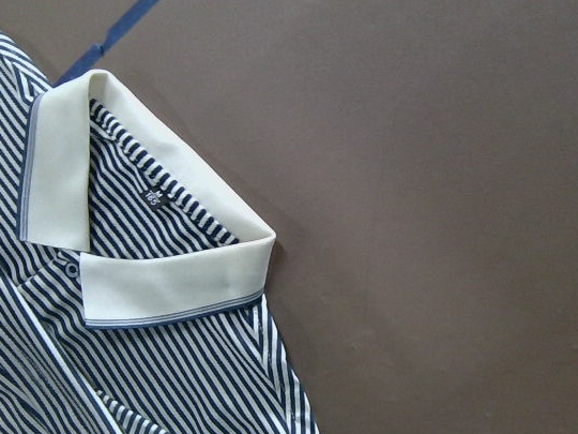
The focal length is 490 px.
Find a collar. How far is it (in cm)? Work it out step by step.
Pixel: (158, 290)
Edges: (29, 126), (214, 312)
Span in pixels = √((214 - 29)² + (312 - 126)²) = 262 px
Actual span ≈ 17.1 cm
Distance from the camera = focal length · actual span / span in pixels = 490 · 17.1 / 262 = 32.0 cm
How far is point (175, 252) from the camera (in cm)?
31.5
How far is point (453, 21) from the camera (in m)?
0.30
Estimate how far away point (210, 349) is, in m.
0.31
